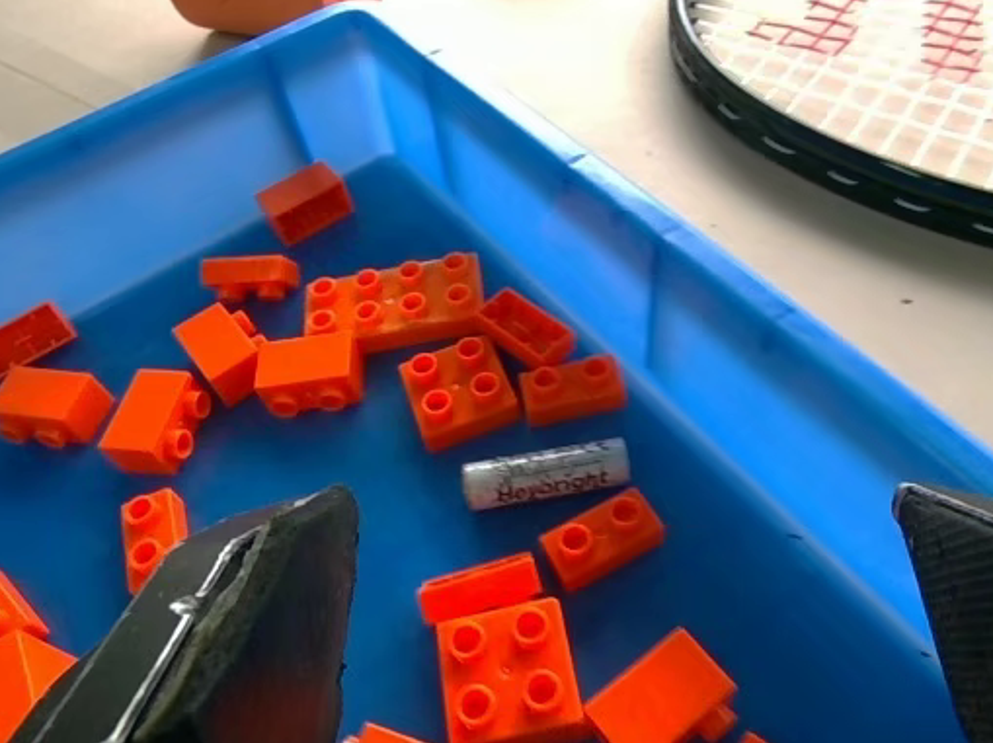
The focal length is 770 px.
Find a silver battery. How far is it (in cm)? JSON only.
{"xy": [578, 469], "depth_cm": 20.5}
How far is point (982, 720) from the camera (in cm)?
8.1
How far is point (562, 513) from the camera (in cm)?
20.6
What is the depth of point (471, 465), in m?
0.21
